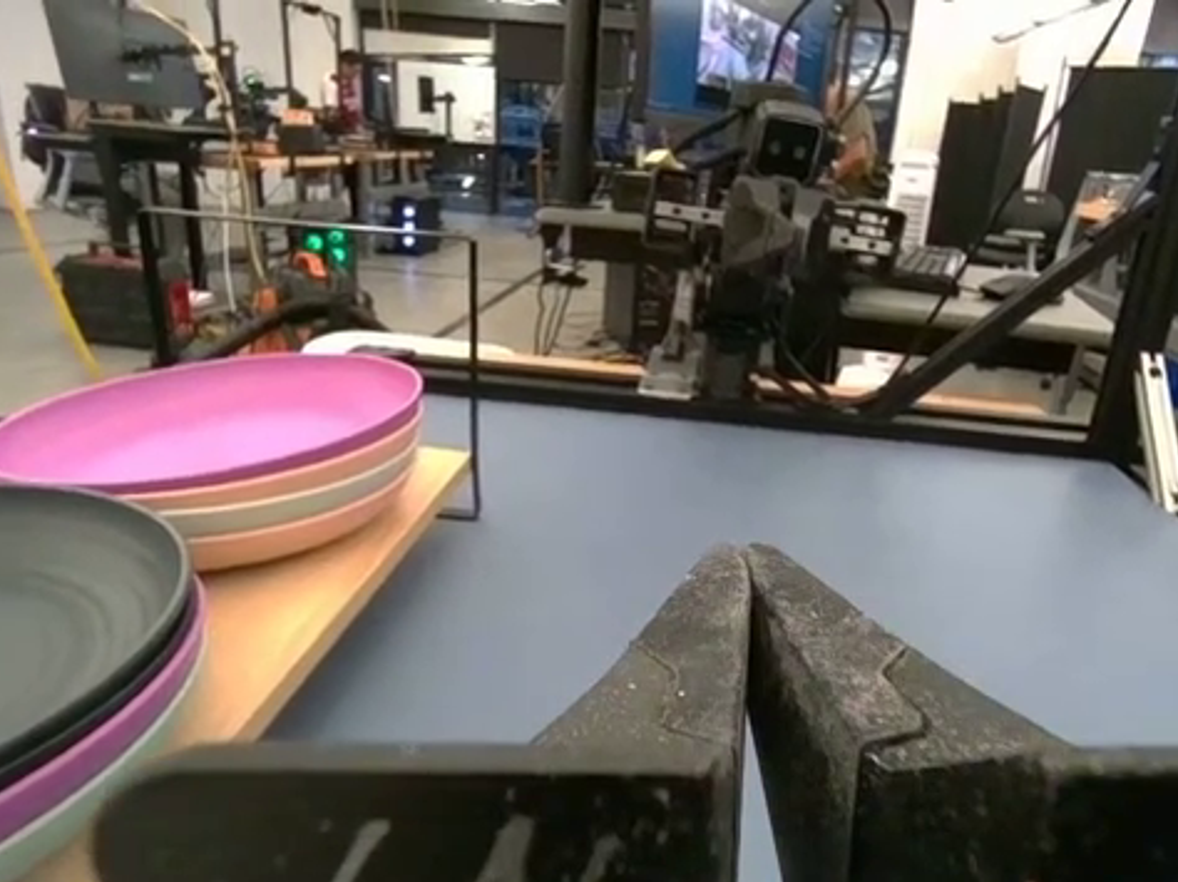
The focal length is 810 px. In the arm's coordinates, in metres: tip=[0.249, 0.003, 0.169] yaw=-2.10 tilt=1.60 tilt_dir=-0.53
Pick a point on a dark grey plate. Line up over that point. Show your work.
Dark grey plate: pixel (28, 575)
Where the gripper would land: below the image
Offset right in the image ≈ -0.215 m
Offset up in the image ≈ 0.134 m
Image right, in the arm's axes = (cos(yaw), sin(yaw)) = (cos(-2.10), sin(-2.10)) = (-0.505, -0.863)
Image up, in the arm's axes = (-sin(yaw), cos(yaw)) = (0.863, -0.505)
Move = offset right × image right + offset up × image up = -0.215 × (-0.505, -0.863) + 0.134 × (0.863, -0.505) = (0.224, 0.118) m
Target = tip + move = (0.249, 0.003) + (0.224, 0.118) = (0.473, 0.121) m
Distance to move = √(0.224² + 0.118²) = 0.253 m
Lined up before the move (within 0.02 m)? 0.253 ≥ 0.02, so no
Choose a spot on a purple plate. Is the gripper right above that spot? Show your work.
Purple plate: pixel (244, 418)
Where the gripper would land: below the image
Offset right in the image ≈ -0.248 m
Offset up in the image ≈ 0.336 m
Image right, in the arm's axes = (cos(yaw), sin(yaw)) = (cos(-2.10), sin(-2.10)) = (-0.505, -0.863)
Image up, in the arm's axes = (-sin(yaw), cos(yaw)) = (0.863, -0.505)
Move = offset right × image right + offset up × image up = -0.248 × (-0.505, -0.863) + 0.336 × (0.863, -0.505) = (0.415, 0.044) m
Target = tip + move = (0.249, 0.003) + (0.415, 0.044) = (0.664, 0.047) m
Distance to move = √(0.415² + 0.044²) = 0.417 m
Lined up (within 0.02 m)? 0.417 ≥ 0.02, so no
